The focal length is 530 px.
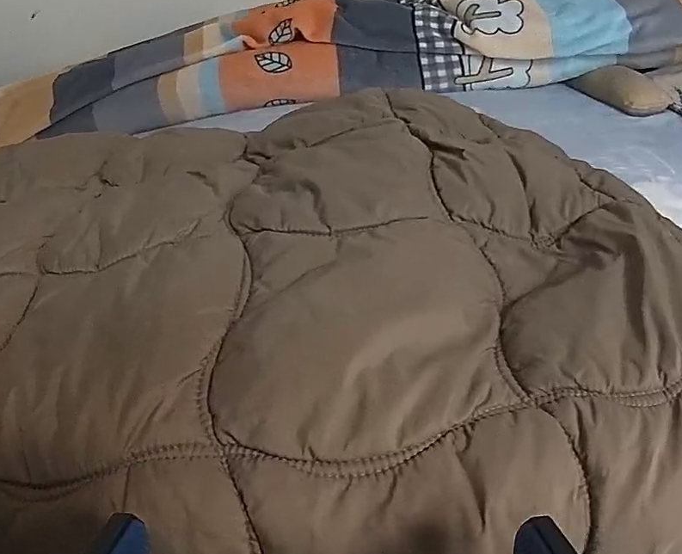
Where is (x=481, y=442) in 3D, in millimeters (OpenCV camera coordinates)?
(40, 46, 141)

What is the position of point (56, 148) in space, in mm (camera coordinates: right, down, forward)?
(-188, -94, 314)

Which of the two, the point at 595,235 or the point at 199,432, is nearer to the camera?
the point at 199,432

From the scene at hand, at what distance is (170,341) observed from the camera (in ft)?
0.530

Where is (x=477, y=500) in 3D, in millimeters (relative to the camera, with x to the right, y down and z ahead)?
(38, 60, 133)

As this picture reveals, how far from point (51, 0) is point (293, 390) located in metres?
1.308

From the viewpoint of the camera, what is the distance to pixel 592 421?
0.468 ft

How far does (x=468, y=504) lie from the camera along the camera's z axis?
13.2cm

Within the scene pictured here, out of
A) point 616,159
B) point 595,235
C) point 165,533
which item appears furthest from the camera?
point 616,159

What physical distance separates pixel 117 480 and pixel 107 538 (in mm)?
47

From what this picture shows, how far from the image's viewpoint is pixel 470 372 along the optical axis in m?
0.160

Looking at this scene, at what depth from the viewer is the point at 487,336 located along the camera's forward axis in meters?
0.175

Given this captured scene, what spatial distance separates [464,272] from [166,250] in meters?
0.115

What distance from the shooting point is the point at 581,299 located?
0.588 ft

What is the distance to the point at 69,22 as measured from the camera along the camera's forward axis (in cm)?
104.8

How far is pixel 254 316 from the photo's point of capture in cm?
16.8

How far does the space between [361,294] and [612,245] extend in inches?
4.47

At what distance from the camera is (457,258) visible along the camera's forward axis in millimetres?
198

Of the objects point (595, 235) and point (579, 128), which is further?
point (579, 128)

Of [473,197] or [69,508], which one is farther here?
[473,197]

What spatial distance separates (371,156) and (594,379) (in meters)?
0.140

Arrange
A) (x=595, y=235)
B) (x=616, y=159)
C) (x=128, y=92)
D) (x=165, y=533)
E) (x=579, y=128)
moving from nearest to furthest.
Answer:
1. (x=165, y=533)
2. (x=595, y=235)
3. (x=616, y=159)
4. (x=579, y=128)
5. (x=128, y=92)

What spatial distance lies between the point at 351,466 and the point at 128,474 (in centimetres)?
6.4
